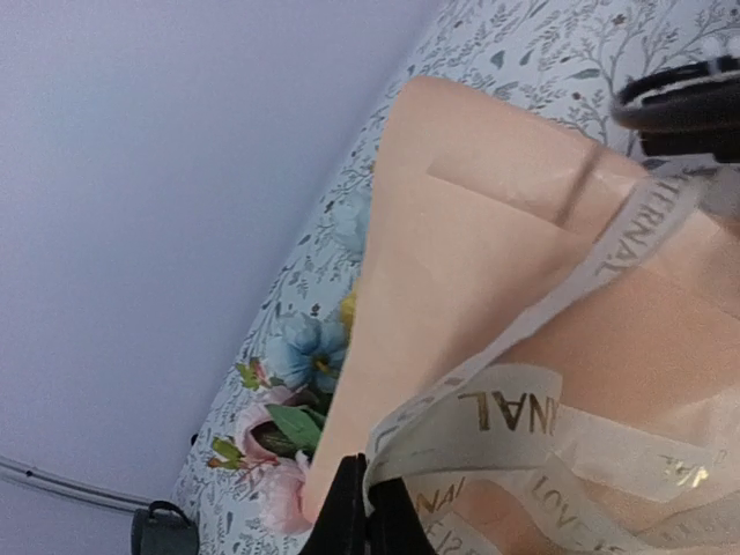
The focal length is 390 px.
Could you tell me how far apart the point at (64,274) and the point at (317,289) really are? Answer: 35.7 cm
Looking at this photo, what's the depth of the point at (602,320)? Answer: 13.4 cm
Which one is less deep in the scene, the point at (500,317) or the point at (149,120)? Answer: the point at (500,317)
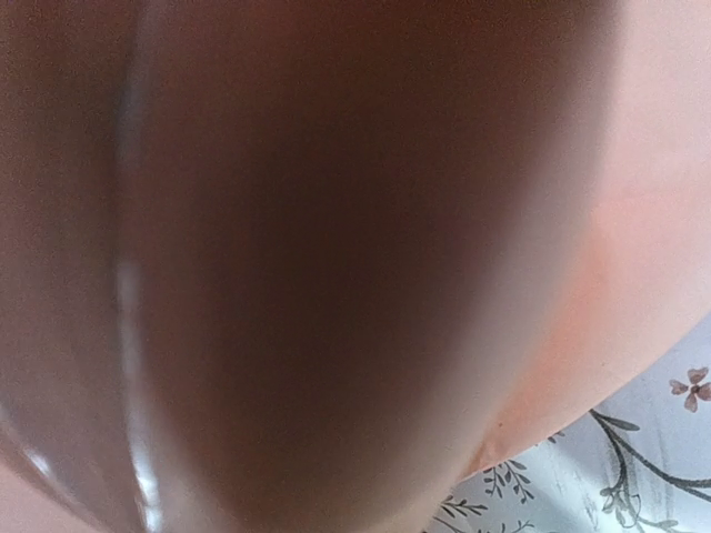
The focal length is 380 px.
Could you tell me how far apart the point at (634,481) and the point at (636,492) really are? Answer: 0.4 cm
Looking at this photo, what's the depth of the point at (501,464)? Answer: 10.1 cm
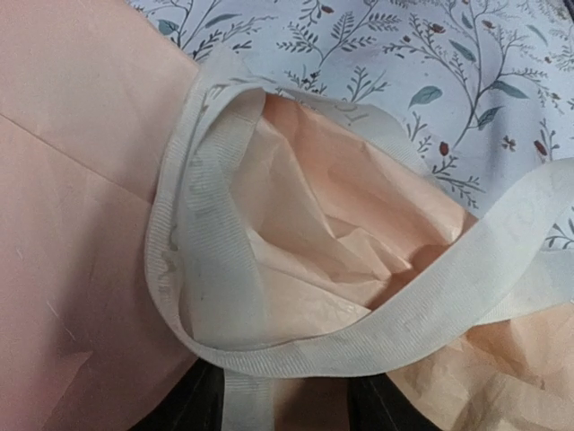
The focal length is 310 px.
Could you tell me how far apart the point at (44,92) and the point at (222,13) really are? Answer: 15.8 cm
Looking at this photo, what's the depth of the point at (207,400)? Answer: 7.3 cm
